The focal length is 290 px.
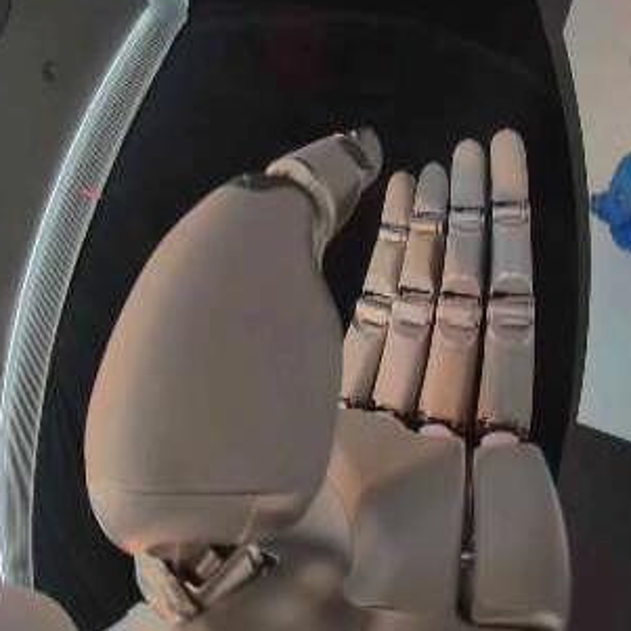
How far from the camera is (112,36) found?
75.1 centimetres

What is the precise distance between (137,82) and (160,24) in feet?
0.816

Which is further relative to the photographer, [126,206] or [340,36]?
[126,206]

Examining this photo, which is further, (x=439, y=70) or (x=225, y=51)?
(x=225, y=51)

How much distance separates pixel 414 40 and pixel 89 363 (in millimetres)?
1256

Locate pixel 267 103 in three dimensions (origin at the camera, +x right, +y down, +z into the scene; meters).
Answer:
(-0.127, -0.433, 0.644)

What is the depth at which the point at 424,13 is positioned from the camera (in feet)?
1.616

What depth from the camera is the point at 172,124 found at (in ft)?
2.563

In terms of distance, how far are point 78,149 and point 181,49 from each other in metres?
0.529

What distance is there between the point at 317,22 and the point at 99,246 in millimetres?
963

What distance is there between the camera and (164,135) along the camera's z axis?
790 mm

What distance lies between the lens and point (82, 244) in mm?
910

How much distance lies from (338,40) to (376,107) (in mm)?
218

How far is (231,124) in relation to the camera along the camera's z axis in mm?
683

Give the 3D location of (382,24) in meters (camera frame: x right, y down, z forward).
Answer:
(0.170, -0.561, 0.533)

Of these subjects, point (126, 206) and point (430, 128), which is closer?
point (430, 128)

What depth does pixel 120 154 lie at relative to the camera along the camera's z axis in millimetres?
885

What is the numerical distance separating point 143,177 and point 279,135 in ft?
1.731

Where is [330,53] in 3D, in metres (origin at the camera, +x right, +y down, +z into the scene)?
(0.038, -0.517, 0.583)

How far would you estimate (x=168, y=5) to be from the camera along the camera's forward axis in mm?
831

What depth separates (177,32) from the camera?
2.900 feet
